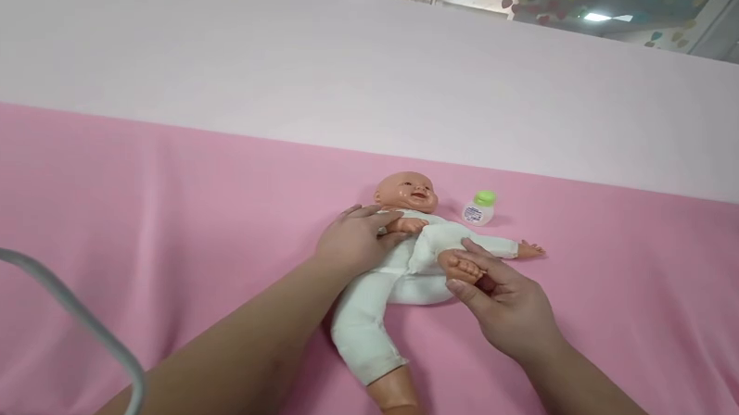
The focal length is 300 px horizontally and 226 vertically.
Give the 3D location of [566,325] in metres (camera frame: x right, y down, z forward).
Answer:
(0.262, 0.210, 0.372)

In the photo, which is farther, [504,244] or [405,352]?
[504,244]

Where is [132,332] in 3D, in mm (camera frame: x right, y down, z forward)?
(-244, 173, 359)

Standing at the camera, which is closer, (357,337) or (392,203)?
(357,337)

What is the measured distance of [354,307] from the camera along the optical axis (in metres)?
0.34

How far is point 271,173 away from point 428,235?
17.96 inches

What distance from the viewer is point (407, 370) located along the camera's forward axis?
0.30 meters

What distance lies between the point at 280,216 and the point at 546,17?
7.508ft

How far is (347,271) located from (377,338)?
0.320 feet

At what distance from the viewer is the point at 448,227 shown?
37.3 cm

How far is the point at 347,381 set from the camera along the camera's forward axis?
32.2cm

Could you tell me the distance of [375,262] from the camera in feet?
1.27

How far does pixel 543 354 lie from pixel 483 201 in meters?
0.35

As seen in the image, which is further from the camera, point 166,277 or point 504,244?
point 504,244

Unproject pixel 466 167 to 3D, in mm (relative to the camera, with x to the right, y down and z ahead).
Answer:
(297, -162, 868)

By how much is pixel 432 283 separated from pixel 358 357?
0.14m

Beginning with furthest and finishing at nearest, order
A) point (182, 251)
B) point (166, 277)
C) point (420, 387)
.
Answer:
point (182, 251) → point (166, 277) → point (420, 387)

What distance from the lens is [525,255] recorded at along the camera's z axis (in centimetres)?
48.9

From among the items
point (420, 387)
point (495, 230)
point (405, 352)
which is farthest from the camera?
point (495, 230)

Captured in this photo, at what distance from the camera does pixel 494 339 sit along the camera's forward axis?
28.0 centimetres

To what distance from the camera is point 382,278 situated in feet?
1.21

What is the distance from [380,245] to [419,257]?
0.181 ft

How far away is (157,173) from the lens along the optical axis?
678 mm
